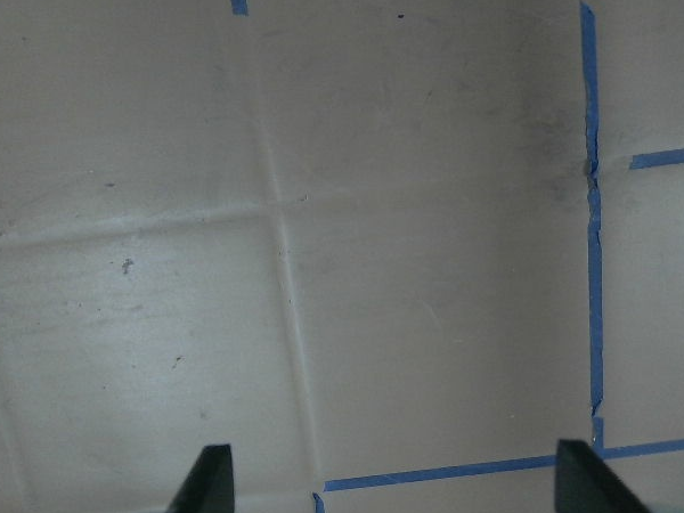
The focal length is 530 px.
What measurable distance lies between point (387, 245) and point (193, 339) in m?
0.170

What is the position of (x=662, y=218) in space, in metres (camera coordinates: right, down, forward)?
(0.244, -0.029, 0.397)

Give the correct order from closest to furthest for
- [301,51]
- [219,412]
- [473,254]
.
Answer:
[301,51] < [473,254] < [219,412]

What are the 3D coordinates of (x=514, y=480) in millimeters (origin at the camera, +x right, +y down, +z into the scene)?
(146, 189, 441)

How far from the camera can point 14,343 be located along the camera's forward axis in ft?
1.389

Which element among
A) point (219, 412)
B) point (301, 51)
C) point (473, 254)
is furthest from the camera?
point (219, 412)

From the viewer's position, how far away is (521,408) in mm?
428

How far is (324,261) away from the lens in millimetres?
407

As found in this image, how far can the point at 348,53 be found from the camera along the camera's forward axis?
378 mm

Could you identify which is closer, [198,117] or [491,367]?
[198,117]

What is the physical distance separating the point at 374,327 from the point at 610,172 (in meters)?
0.212

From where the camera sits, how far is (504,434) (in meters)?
0.433

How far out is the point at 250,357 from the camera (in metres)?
0.423

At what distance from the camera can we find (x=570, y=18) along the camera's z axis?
0.371 metres

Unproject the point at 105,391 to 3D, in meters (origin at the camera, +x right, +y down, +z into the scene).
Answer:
(-0.192, 0.110, 0.430)

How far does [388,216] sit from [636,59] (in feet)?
0.686

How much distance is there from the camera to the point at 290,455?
1.441 ft

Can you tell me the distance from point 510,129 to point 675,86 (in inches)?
4.81

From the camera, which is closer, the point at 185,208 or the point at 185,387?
the point at 185,208

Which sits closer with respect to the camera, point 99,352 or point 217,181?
point 217,181

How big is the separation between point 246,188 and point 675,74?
1.056 ft

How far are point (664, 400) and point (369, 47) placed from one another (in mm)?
364

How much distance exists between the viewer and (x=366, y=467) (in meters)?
0.440
